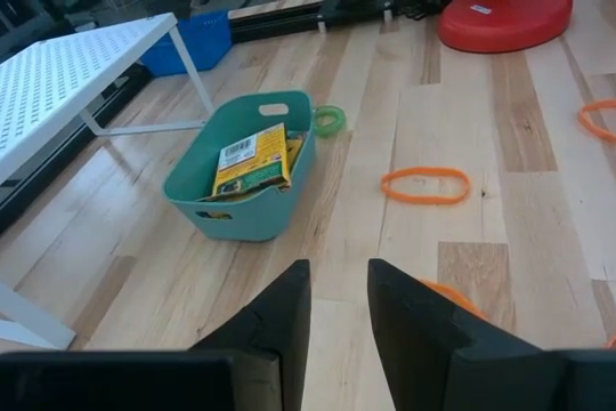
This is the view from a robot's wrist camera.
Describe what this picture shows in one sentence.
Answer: An open black gripper faces a light wooden floor with a teal basket holding a yellow-and-green box, several orange bands, a green ring, a red rounded object and a white perforated table or stand.
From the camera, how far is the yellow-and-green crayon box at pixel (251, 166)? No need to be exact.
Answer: The scene depth at the yellow-and-green crayon box at pixel (251, 166) is 13 in.
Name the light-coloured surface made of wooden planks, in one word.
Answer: Floor
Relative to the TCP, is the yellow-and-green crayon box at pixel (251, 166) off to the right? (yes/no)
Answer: no
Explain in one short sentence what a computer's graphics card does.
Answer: A graphics card processes and renders the images shown on a computer's display.
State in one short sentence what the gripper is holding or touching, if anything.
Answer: The gripper is open and isn't holding anything.
